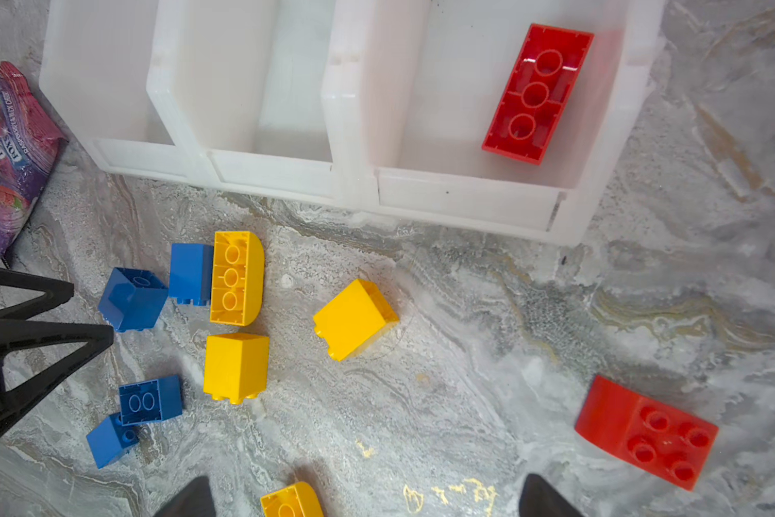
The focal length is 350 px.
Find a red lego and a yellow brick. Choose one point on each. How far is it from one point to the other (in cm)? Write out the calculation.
Red lego: pixel (651, 435), depth ≈ 17.0 cm
Yellow brick: pixel (235, 377), depth ≈ 24.2 cm
Gap in the image plane ≈ 23.0 cm
Depth gap = 24.2 − 17.0 = 7.2 cm
Total distance = √(gap in the image plane² + depth gap²) = √(23.0² + 7.2²) = 24.1 cm
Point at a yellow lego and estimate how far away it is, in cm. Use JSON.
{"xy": [293, 514], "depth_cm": 23.8}
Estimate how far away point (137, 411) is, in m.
0.290
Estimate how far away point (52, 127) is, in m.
0.352
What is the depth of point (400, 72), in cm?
20.0
